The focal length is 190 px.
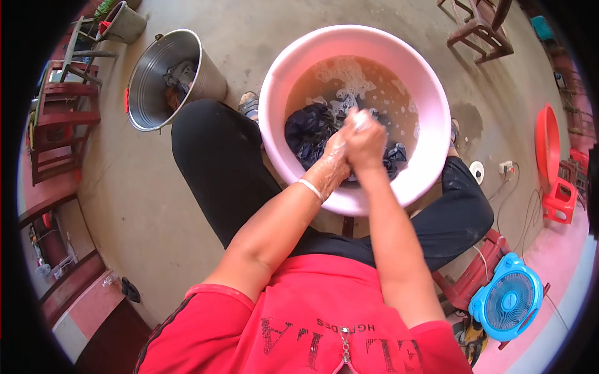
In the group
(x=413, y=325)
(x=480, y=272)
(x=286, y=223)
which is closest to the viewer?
(x=413, y=325)

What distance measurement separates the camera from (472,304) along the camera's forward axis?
52.4 centimetres

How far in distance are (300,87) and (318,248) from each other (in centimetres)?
50.1

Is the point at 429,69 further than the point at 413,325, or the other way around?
the point at 429,69

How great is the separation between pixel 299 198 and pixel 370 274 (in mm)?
196

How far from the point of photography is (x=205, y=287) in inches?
6.98

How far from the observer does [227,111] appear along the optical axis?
248mm

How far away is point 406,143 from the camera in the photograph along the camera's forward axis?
0.610m

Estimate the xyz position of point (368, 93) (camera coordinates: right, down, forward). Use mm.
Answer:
(198, -332, 566)

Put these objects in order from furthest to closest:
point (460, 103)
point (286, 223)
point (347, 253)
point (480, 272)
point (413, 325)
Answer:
point (460, 103) > point (480, 272) > point (347, 253) > point (286, 223) > point (413, 325)

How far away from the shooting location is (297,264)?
0.324 m

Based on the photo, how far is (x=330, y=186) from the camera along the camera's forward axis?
35.3 cm

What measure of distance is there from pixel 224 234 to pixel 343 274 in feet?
0.731

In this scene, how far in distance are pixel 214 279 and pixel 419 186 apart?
0.577m

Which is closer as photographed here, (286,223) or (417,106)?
(286,223)

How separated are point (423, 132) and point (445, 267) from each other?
0.841 m

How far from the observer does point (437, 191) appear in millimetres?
723

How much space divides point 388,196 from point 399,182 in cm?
32.8

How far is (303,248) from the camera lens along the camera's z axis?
35.6 centimetres

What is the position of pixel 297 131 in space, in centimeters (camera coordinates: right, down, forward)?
(-3.8, -18.6, 56.7)

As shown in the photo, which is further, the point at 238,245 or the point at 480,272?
the point at 480,272

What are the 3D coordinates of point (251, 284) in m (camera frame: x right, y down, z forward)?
(-0.077, 0.121, 0.221)

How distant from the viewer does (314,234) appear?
401mm
